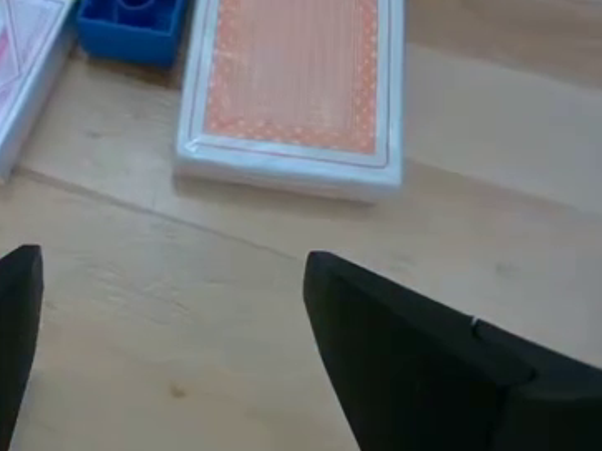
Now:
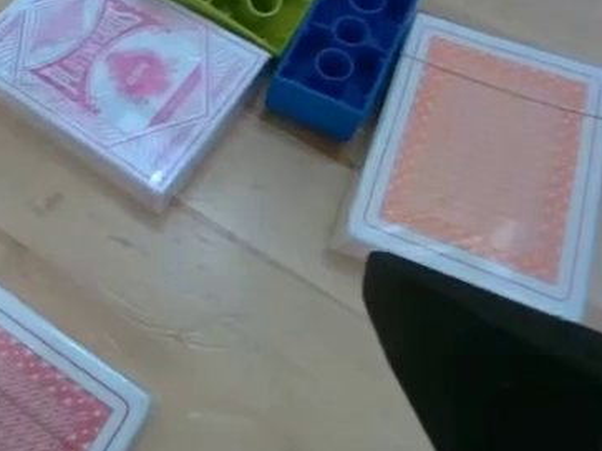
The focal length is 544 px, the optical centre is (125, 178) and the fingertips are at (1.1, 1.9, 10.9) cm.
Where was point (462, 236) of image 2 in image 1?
[284, 130]
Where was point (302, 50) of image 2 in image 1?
out of view
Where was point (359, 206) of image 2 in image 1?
[183, 126]
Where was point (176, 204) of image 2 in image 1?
[19, 172]
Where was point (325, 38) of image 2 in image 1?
out of view
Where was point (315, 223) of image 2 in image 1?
[159, 154]
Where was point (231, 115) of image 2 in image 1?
[47, 69]
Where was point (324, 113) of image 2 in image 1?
[136, 44]
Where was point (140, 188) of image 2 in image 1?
out of view
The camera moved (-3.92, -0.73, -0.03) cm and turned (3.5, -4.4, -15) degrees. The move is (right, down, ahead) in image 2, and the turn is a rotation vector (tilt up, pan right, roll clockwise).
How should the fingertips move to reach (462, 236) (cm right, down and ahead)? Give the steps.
Same point in image 1: (284, 130)
Lens distortion: small
Corrected for the turn = (284, 130) rotated by (-3.5, 4.4, 15) degrees = (333, 212)
Shift in x = 333 - 462 = -129 px
Pixels from centre = 333 - 125 = 208 px
Depth = (focal length * move right - pixels from centre * move ahead) / shift = (544 * (-3.92) - 208 * (-0.03)) / (-129) = (-2132.48 - (-6.24)) / (-129) = -2126.24 / (-129) = 16.5 cm
Right of the camera ≈ 10.4 cm
Down from the camera ≈ 1.8 cm
From the fingertips = (right, down, depth) - fingertips = (10.4, 1.8, 16.5) - (1.1, 1.9, 10.9) = (9.3, -0.1, 5.6) cm
Would the fingertips close on that exact spot? no
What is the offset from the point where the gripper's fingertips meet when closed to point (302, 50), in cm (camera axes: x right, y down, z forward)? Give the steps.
Same point in image 1: out of view, so can't triangulate
Estimated depth ≈ 19.1 cm
Right of the camera = (x - centre x) * depth / focal length = (302 - 125) * 19.1 / 544 = 6.2 cm
Down from the camera = (y - centre y) * depth / focal length = (50 - 178) * 19.1 / 544 = -4.5 cm
From the fingertips = (right, down, depth) - fingertips = (6.2, -4.5, 19.1) - (1.1, 1.9, 10.9) = (5.1, -6.4, 8.2) cm
Would the fingertips close on that exact spot? no
